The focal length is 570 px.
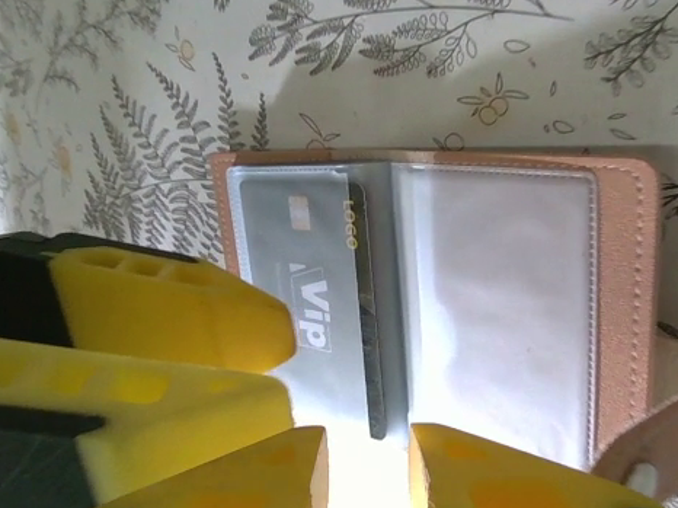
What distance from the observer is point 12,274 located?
142 millimetres

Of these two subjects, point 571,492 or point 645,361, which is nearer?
point 571,492

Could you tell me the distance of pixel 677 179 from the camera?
125 mm

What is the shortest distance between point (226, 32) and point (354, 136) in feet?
0.220

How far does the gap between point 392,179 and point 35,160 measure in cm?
25.3

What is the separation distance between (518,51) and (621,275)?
0.061m

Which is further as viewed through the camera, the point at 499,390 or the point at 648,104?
the point at 499,390

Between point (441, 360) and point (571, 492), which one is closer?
point (571, 492)

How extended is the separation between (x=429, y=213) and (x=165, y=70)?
0.139 meters

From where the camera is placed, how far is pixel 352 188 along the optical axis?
169 millimetres

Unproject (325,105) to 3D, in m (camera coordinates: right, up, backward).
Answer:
(-0.004, 0.048, -0.184)

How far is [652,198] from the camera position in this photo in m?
0.115

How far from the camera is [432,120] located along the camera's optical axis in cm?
16.1

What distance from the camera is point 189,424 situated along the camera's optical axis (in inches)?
3.74

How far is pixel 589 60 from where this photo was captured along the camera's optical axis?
130 millimetres

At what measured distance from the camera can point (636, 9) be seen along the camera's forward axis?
0.121 m

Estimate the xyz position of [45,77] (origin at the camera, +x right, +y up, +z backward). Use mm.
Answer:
(-153, 92, -297)
